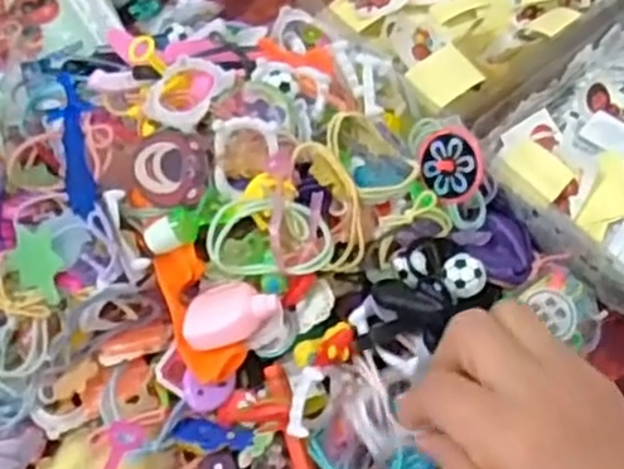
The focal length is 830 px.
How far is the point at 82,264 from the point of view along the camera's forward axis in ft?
1.343

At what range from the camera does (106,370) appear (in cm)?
41.0

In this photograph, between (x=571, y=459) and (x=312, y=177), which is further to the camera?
(x=312, y=177)

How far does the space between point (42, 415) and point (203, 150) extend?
14.3cm

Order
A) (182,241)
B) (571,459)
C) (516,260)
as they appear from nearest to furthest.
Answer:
(571,459) → (182,241) → (516,260)

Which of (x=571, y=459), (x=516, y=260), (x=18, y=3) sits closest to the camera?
(x=571, y=459)

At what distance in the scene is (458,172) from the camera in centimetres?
43.2

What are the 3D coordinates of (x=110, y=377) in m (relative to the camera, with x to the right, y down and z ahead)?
(-0.093, 0.066, 0.408)

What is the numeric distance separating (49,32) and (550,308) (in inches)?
13.04

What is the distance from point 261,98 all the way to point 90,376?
157mm

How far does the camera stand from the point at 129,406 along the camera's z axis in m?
0.403

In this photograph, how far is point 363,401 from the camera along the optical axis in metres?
0.386

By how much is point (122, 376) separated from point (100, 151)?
0.107 metres

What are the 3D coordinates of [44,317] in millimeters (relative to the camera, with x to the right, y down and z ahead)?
(-122, 38, 404)

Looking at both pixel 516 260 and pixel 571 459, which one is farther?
pixel 516 260

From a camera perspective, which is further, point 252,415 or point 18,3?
point 18,3

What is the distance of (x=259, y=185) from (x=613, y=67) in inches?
9.72

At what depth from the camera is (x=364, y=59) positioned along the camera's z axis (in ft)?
1.420

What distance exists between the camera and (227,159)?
1.362 ft

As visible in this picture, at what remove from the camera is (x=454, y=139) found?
0.433m

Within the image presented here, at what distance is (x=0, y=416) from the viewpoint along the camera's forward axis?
1.326 feet

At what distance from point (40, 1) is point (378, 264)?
26.4cm

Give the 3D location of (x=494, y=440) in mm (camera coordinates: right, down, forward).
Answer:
(69, 78, 315)
